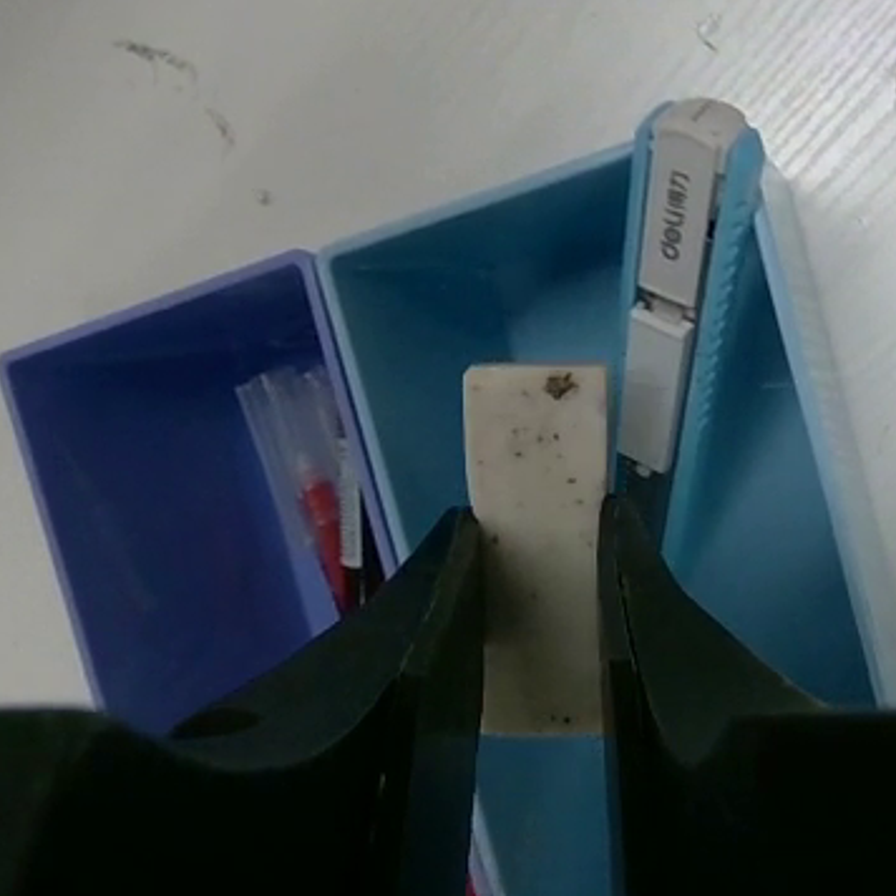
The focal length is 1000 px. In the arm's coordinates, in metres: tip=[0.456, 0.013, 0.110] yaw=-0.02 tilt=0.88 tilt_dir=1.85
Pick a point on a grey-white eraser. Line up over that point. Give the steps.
Grey-white eraser: at (539, 554)
Where the gripper would land: (546, 525)
Offset right in the image ≈ 0.003 m
Offset up in the image ≈ -0.002 m
Image right, in the arm's axes = (cos(yaw), sin(yaw)) = (cos(-0.02), sin(-0.02)) = (1.000, -0.020)
Image up, in the arm's axes = (-sin(yaw), cos(yaw)) = (0.020, 1.000)
Move = offset right × image right + offset up × image up = 0.003 × (1.000, -0.020) + (-0.002) × (0.020, 1.000) = (0.003, -0.002) m
Goal = tip + move = (0.456, 0.013) + (0.003, -0.002) = (0.459, 0.011) m
Distance to move = √(0.003² + (-0.002)²) = 0.004 m
Lined up before moving (within 0.02 m)? 0.004 < 0.02, so yes
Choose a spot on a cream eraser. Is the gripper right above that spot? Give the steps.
Cream eraser: at (534, 429)
Where the gripper would land: (546, 525)
Offset right in the image ≈ 0.003 m
Offset up in the image ≈ 0.016 m
Image right, in the arm's axes = (cos(yaw), sin(yaw)) = (cos(-0.02), sin(-0.02)) = (1.000, -0.020)
Image up, in the arm's axes = (-sin(yaw), cos(yaw)) = (0.020, 1.000)
Move = offset right × image right + offset up × image up = 0.003 × (1.000, -0.020) + 0.016 × (0.020, 1.000) = (0.003, 0.016) m
Goal = tip + move = (0.456, 0.013) + (0.003, 0.016) = (0.459, 0.029) m
Distance to move = √(0.003² + 0.016²) = 0.016 m
Lined up (within 0.02 m)? 0.016 < 0.02, so yes
